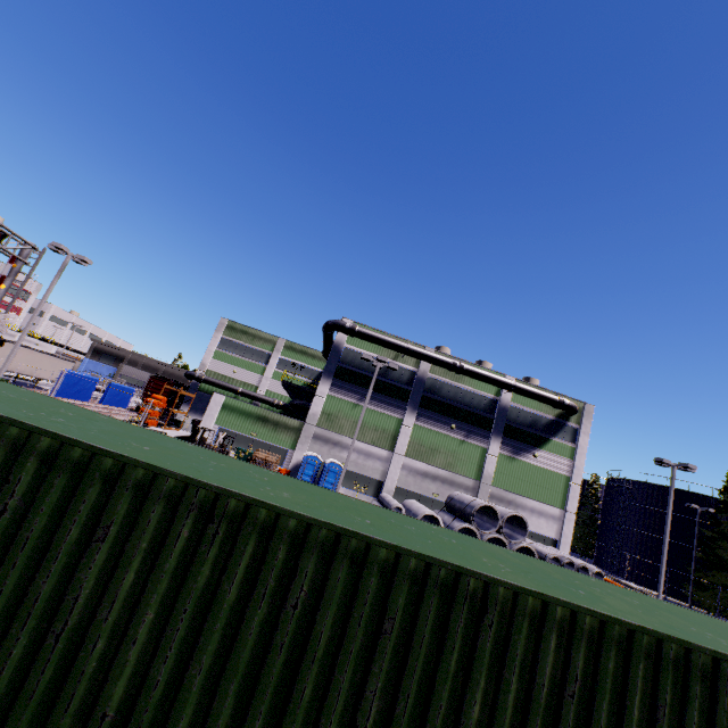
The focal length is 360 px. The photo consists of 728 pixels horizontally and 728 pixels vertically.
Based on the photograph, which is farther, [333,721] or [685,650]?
[685,650]

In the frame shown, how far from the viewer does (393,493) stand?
100 feet

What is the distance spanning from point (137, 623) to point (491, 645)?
8.64 ft

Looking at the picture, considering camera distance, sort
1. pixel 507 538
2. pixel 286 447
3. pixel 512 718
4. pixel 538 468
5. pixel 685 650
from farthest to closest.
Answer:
pixel 538 468
pixel 286 447
pixel 507 538
pixel 685 650
pixel 512 718

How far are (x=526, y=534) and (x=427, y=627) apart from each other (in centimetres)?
2643

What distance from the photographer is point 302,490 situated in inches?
159

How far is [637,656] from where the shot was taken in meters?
2.88

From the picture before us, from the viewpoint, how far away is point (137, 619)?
2588mm

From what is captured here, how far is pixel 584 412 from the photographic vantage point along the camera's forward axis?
33.9 metres

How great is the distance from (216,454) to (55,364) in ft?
157

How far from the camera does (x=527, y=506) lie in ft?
104

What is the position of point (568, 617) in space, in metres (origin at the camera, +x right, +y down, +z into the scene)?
(1.64, 2.03, 2.92)

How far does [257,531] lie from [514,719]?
2.38m

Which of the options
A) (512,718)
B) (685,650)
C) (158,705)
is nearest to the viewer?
(158,705)

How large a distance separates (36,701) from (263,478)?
2.16 m

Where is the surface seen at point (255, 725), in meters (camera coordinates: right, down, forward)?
(-0.76, 2.51, 2.53)

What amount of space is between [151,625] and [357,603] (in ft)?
4.87

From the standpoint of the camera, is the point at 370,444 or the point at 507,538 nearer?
the point at 507,538

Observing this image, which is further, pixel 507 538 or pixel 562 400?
pixel 562 400

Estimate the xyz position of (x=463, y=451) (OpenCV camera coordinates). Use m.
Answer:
(8.78, 7.67, 32.09)

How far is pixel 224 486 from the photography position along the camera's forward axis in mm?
2924

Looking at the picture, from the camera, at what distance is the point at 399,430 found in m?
31.7

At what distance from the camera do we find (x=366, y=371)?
32656 mm
